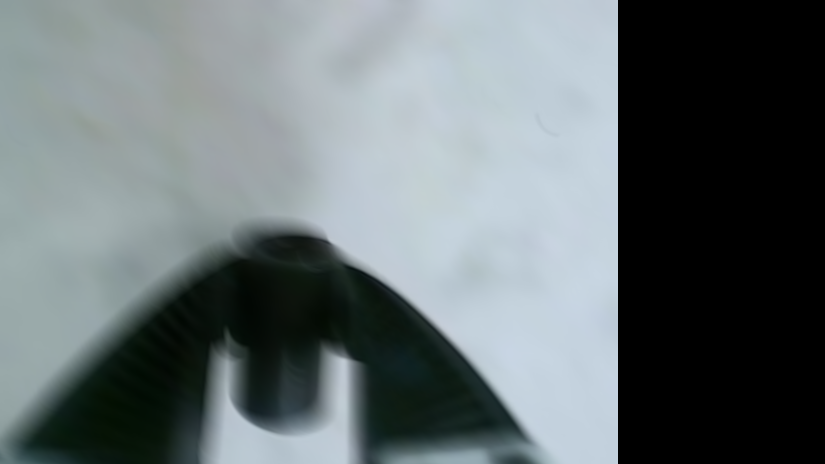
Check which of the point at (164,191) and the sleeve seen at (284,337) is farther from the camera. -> The point at (164,191).
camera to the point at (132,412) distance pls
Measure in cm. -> 8.9 centimeters.
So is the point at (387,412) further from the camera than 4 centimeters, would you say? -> Yes.
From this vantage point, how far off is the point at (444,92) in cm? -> 16.7 centimeters.
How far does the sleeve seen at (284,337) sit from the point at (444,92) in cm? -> 8.5 centimeters.
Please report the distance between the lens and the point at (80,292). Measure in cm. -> 16.0 centimeters.
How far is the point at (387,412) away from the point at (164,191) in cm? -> 9.1 centimeters.
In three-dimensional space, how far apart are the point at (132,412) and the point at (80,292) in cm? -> 7.9 centimeters.
